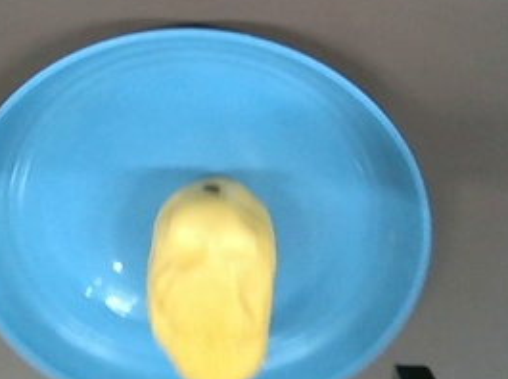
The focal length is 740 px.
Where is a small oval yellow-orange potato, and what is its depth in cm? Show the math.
Location: (213, 234)
Opposite edges: (148, 286), (273, 286)
Size in the image = 273 - 148 = 125 px
Physical size ≈ 4.9 cm
Distance = focal length · physical size / size in the image = 740 · 4.9 / 125 = 29.0 cm
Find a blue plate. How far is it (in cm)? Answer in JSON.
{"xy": [140, 113], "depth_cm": 30.8}
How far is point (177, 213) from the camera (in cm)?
29.3
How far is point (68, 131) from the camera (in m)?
0.310
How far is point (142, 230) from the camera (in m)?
0.330
